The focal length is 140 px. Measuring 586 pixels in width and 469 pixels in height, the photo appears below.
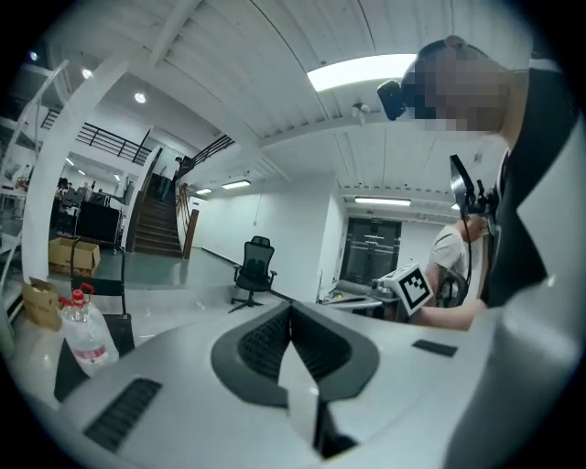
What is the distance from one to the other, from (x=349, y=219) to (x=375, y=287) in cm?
529.3

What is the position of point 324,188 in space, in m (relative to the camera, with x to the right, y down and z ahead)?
(0.708, -1.003, 2.824)

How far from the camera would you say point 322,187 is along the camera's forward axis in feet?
9.34

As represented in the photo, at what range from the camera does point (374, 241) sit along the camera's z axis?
4498 millimetres

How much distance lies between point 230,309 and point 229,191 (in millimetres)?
4061

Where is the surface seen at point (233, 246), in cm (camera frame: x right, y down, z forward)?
(-175.4, 35.7, 394.7)

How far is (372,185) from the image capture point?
9.442 feet

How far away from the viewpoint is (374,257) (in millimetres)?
4414

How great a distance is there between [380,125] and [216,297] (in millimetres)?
3293

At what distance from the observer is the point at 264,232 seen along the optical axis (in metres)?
3.42

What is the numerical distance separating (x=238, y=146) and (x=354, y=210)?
3975 mm

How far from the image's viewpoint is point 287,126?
1789mm

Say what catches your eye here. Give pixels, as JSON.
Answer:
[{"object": "water jug", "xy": [86, 334]}]

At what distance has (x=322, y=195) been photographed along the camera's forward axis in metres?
2.81

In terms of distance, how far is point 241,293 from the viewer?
7.693 ft

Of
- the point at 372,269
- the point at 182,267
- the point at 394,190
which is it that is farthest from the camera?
the point at 372,269

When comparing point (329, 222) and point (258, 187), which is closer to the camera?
point (329, 222)

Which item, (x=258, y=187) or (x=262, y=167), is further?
(x=258, y=187)
